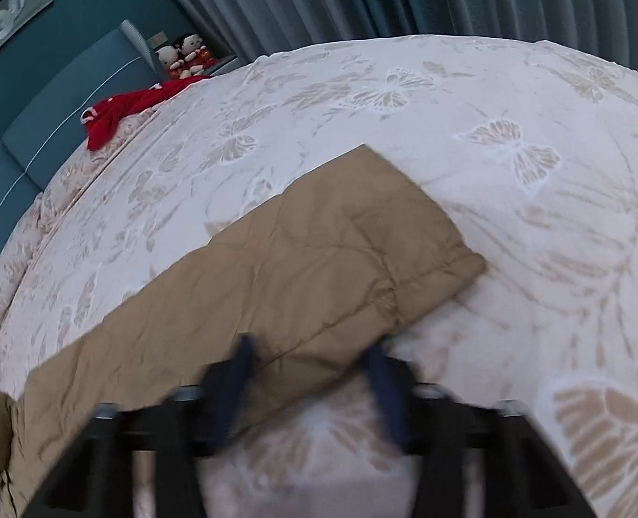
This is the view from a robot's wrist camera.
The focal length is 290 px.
Q: Camera distance of the surface at [320, 266]? Roughly is fine. Don't use digits.
A: one hundred thirty-three millimetres
Q: Find the depth of the surface at [204, 304]. Roughly is fine. Don't use digits.
A: one hundred forty-eight millimetres
Q: For the surface at [428, 283] and the surface at [80, 222], which is farther from the camera?
A: the surface at [80, 222]
Q: Find the distance between the surface at [101, 103] and the camera. Roughly is fine. Don't use digits.
A: nine hundred forty-four millimetres
Q: Checking: how far is the surface at [223, 93] from my camera right now? Roughly is fine. Don't use digits.
A: five hundred ninety-three millimetres
Q: Is the separation between the surface at [452, 39] and the camera under 200 millimetres?
A: no
Q: Please determine how far apart the surface at [204, 304] and the surface at [320, 266] are. Roughly is fine. Don't use digits.
A: sixty-nine millimetres
